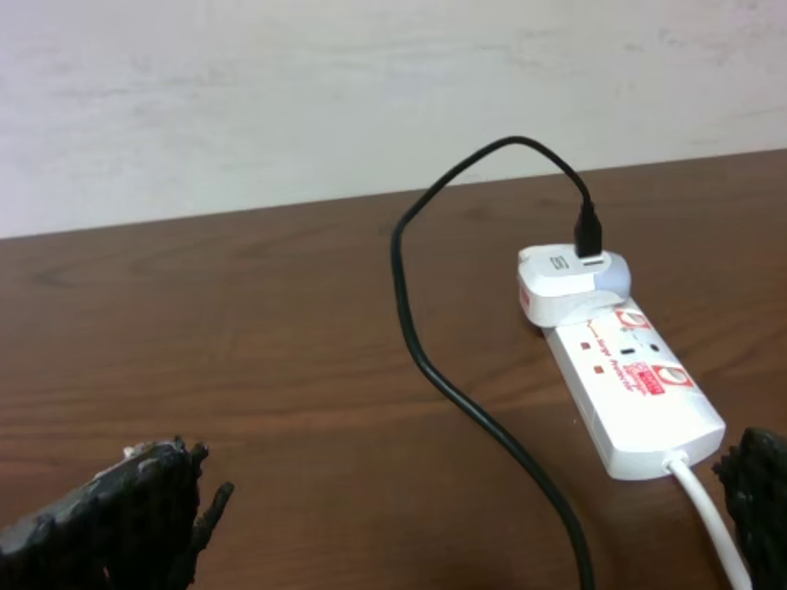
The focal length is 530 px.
Operator: Which answer, right or left, is the mistaken side of the gripper where the white adapter at [563, 279] sits in the camera view?
Robot: left
Operator: The socket at [636, 385] would end up on which side, right or left, if the picture were turned through 360°?
Robot: right
Operator: Which vertical rule-of-thirds line is the socket at [636, 385] nearer to: left or right?
Robot: right
Operator: If this photo were flipped upside down, would the socket at [636, 385] appear above the white adapter at [563, 279]?
Robot: yes
